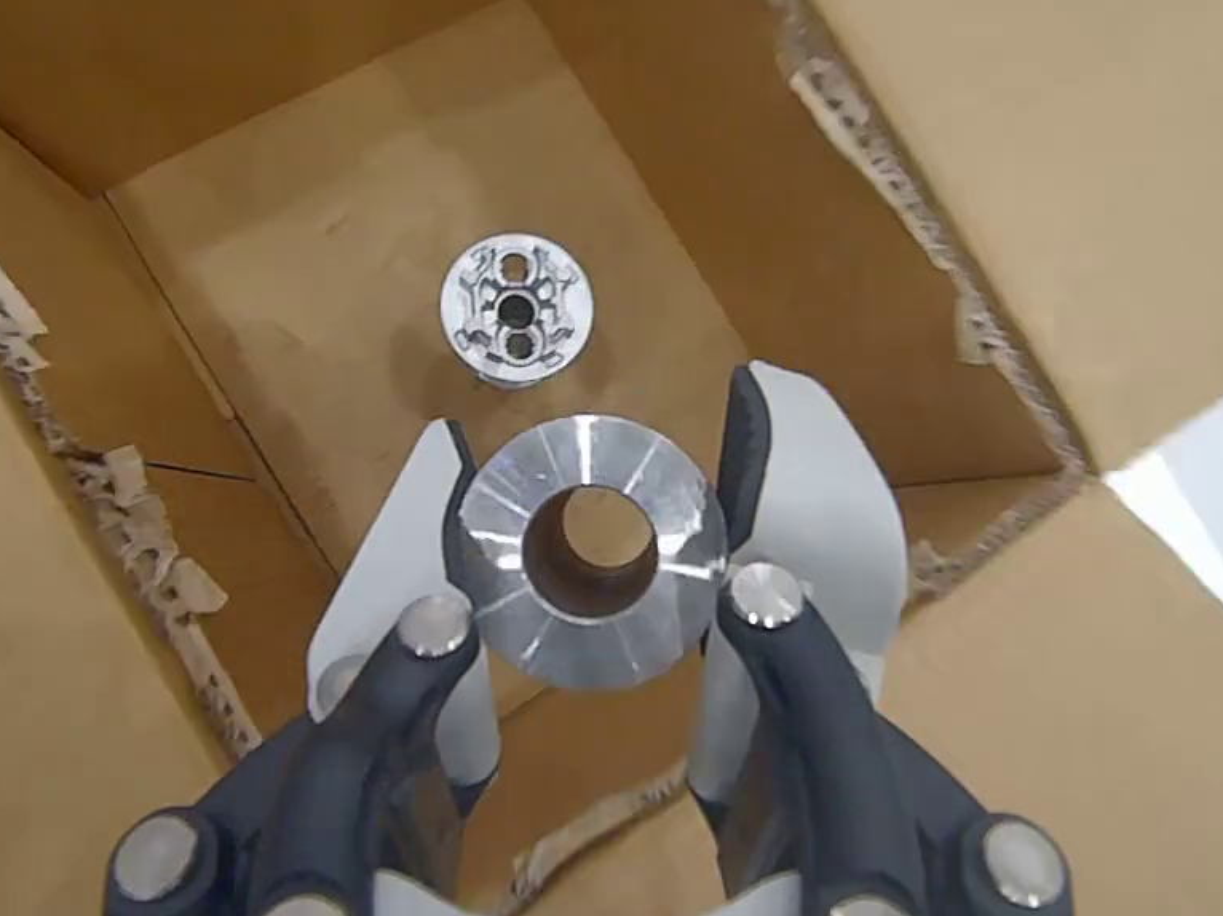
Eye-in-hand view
Query: 2.2 centimeters wide hole, the flanged metal disc located at column 550, row 543 pass or not
Reply YES or NO.
Result: NO
Query: Tell me the distance from the camera to the flanged metal disc located at column 550, row 543. [centimeters]
Result: 10.6
